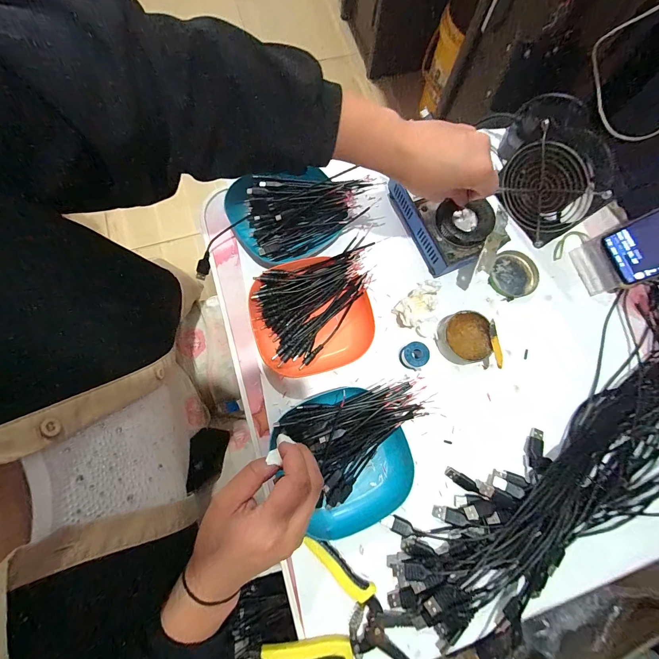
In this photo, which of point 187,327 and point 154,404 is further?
point 187,327

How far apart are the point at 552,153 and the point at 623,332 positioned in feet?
0.833

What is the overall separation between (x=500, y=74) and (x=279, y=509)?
757mm

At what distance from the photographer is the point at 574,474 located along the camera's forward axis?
364 mm

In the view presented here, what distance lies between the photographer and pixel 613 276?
16.75 inches

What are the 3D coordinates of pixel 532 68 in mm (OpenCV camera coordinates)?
(332, -426, 521)

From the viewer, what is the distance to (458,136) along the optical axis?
0.294 m

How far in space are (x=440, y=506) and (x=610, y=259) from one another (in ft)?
1.292

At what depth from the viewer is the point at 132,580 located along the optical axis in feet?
0.998

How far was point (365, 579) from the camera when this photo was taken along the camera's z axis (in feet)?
1.105

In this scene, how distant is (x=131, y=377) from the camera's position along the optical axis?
0.834ft

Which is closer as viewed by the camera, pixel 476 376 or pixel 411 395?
pixel 411 395

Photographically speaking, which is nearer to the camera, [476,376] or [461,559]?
[461,559]

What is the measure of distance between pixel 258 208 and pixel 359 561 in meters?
0.429

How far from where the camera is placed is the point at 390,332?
16.14 inches

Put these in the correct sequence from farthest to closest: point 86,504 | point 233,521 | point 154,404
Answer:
1. point 154,404
2. point 233,521
3. point 86,504

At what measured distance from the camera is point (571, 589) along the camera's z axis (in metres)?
0.346

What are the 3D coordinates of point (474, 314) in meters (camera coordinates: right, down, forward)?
(0.182, -0.019, 0.400)

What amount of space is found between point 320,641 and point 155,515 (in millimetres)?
216

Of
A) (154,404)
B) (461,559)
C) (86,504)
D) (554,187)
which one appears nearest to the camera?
(86,504)

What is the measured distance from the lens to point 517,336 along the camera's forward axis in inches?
16.40

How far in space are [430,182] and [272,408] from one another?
294mm

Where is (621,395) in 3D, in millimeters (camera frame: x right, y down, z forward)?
(365, 83, 399)
